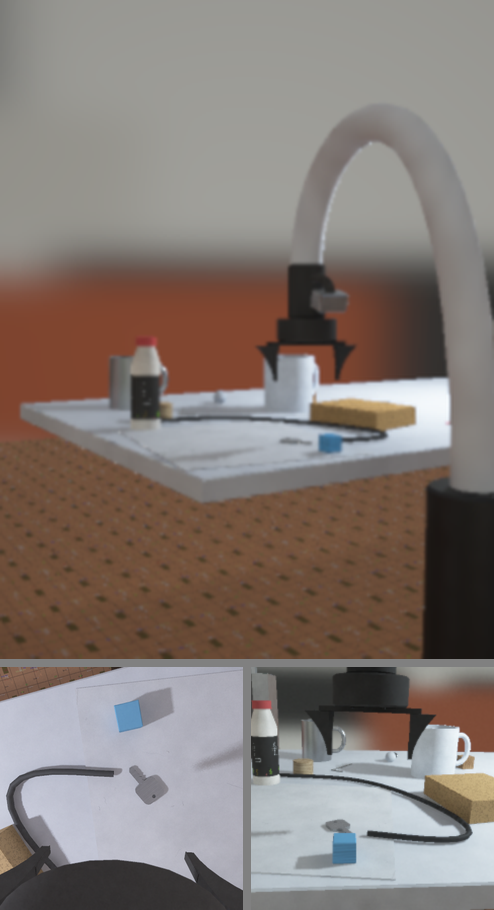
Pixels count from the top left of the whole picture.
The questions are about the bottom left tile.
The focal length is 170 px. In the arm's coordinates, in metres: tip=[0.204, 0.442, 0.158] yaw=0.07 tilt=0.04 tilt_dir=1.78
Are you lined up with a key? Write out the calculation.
Key: pixel (146, 787)
Spot straight below the gripper: (119, 807)
Gap right in the picture ≈ 0.029 m
Gap up in the picture ≈ 0.024 m
Picture right, in the arm's axes = (cos(yaw), sin(yaw)) = (cos(0.07), sin(0.07)) = (0.998, 0.070)
Picture up, in the arm's axes = (-sin(yaw), cos(yaw)) = (-0.070, 0.998)
Move = gap right × picture right + gap up × picture up = 0.029 × (0.998, 0.070) + 0.024 × (-0.070, 0.998) = (0.027, 0.026) m
Target = tip + move = (0.204, 0.442) + (0.027, 0.026) = (0.231, 0.468) m
Length of the move = √(0.027² + 0.026²) = 0.037 m
Lined up (within 0.02 m)? 0.037 ≥ 0.02, so no
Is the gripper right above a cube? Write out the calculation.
Cube: pixel (128, 716)
Spot straight below the gripper: (119, 807)
Gap right in the picture ≈ 0.005 m
Gap up in the picture ≈ 0.092 m
Picture right, in the arm's axes = (cos(yaw), sin(yaw)) = (cos(0.07), sin(0.07)) = (0.998, 0.070)
Picture up, in the arm's axes = (-sin(yaw), cos(yaw)) = (-0.070, 0.998)
Move = gap right × picture right + gap up × picture up = 0.005 × (0.998, 0.070) + 0.092 × (-0.070, 0.998) = (-0.001, 0.092) m
Target = tip + move = (0.204, 0.442) + (-0.001, 0.092) = (0.203, 0.534) m
Length of the move = √((-0.001)² + 0.092²) = 0.092 m
Lined up (within 0.02 m)? 0.092 ≥ 0.02, so no
